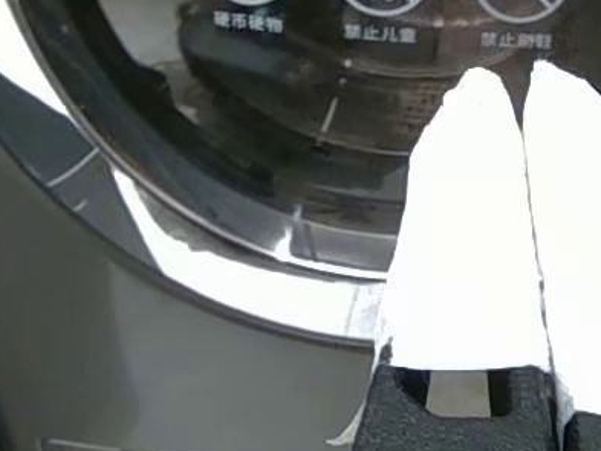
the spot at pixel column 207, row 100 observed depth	58.5 cm
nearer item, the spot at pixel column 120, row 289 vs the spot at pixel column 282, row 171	The spot at pixel column 282, row 171
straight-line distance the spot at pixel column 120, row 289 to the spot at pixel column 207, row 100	17.0 cm
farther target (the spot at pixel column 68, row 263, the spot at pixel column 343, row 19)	The spot at pixel column 68, row 263
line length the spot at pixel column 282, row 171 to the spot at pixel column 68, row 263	17.8 cm
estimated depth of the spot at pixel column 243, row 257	63.2 cm
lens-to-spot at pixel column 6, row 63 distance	58.7 cm
